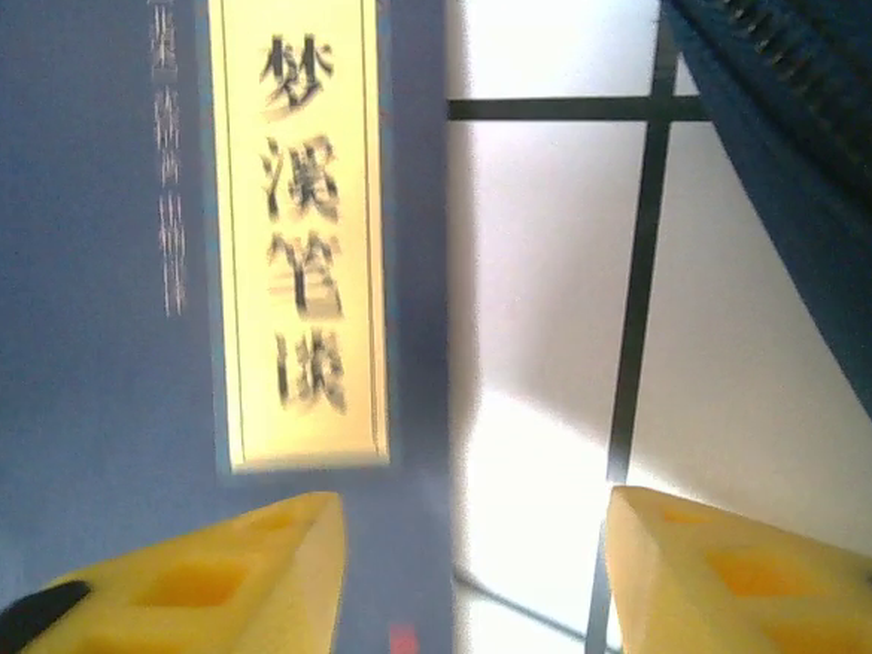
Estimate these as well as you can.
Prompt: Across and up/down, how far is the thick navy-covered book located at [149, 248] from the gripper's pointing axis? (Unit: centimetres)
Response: Move 6.7 centimetres to the left and 2.8 centimetres up.

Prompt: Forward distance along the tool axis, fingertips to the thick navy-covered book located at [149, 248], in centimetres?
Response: Estimated 4.5 centimetres.

